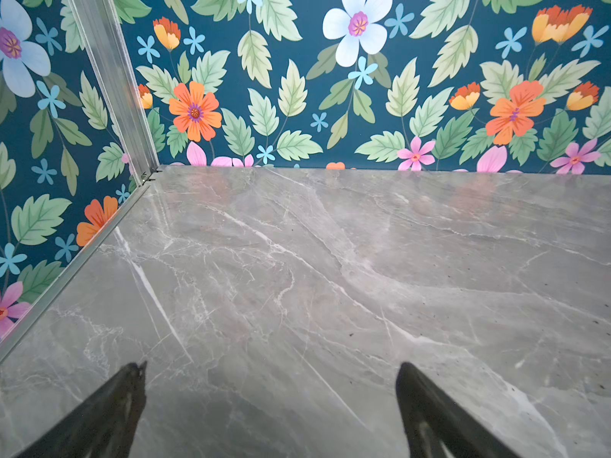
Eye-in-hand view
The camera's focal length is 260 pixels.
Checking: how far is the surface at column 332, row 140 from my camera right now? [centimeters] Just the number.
44.5
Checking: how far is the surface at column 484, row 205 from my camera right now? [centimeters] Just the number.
37.2
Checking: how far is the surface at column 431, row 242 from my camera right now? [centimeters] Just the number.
30.7
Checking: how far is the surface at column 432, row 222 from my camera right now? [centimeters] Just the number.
33.7
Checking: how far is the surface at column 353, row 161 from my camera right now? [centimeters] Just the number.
46.7
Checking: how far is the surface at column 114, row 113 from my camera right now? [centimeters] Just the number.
37.3
